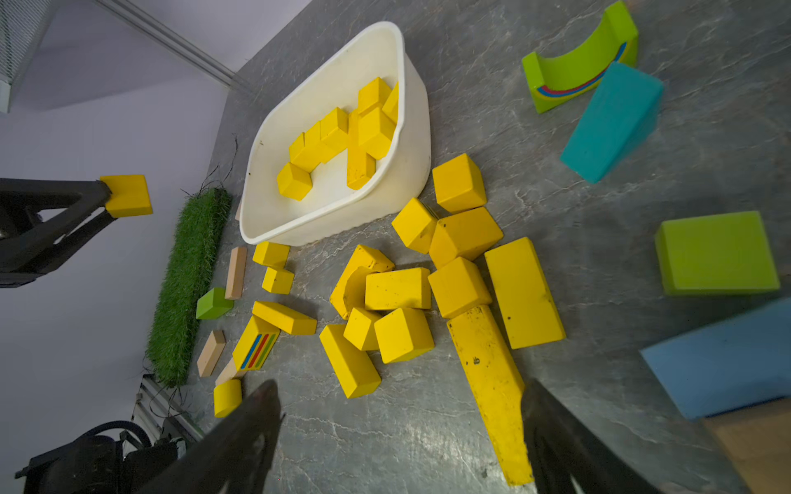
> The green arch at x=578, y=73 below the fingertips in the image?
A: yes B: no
B: no
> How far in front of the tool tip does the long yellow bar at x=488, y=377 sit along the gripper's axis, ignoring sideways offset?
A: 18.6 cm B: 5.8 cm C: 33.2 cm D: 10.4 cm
B: 5.8 cm
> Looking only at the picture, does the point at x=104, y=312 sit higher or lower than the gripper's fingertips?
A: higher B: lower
A: higher
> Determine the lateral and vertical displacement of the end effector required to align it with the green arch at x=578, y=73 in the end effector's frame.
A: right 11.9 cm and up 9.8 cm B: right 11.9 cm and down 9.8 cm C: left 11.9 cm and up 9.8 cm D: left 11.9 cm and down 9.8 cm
A: right 11.9 cm and up 9.8 cm
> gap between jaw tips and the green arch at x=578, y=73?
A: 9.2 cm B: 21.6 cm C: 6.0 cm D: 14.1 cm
B: 21.6 cm
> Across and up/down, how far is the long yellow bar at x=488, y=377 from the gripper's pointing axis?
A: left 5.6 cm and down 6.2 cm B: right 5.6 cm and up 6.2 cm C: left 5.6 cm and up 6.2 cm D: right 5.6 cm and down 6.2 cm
D: right 5.6 cm and down 6.2 cm
